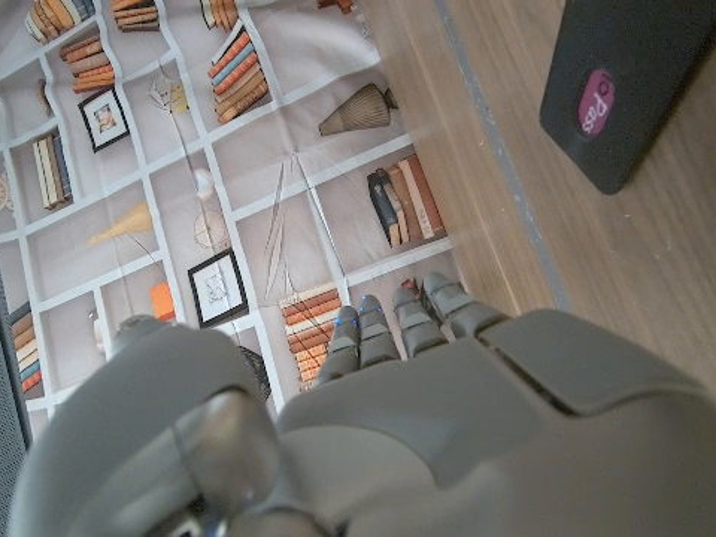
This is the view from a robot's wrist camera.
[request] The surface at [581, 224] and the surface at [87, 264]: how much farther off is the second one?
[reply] 38.7 cm
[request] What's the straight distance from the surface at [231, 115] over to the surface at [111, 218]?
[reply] 29.9 cm
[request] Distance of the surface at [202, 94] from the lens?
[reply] 61.2 cm
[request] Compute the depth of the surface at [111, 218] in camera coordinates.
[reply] 60.8 cm
